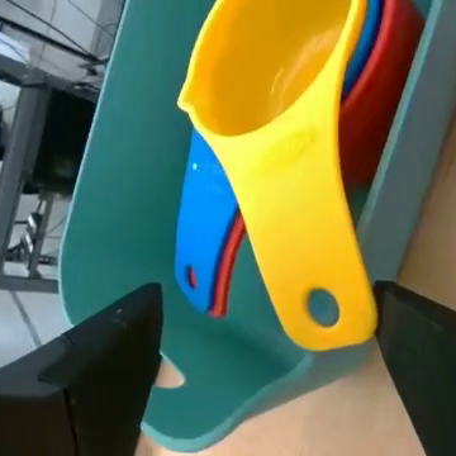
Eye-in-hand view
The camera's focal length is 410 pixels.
> For the blue cup at (205, 241) to have a smaller x coordinate than the yellow measuring cup at (274, 75), which way must the x-axis increase across the image: left or right? Answer in JSON.
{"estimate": "right"}
> Suppose something hits the yellow measuring cup at (274, 75) on the side opposite the blue cup at (205, 241). Does the yellow measuring cup at (274, 75) move left or right in the image? Answer in JSON.
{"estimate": "left"}
> Which vertical edge of the picture, left or right, is nearest to the red cup at (400, 51)? Answer in JSON.
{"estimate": "right"}
> In photo terms, if a rope tied to the red cup at (400, 51) is pulled rightwards, does the red cup at (400, 51) move away from the centre or toward the centre? Answer in JSON.
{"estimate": "away from the centre"}
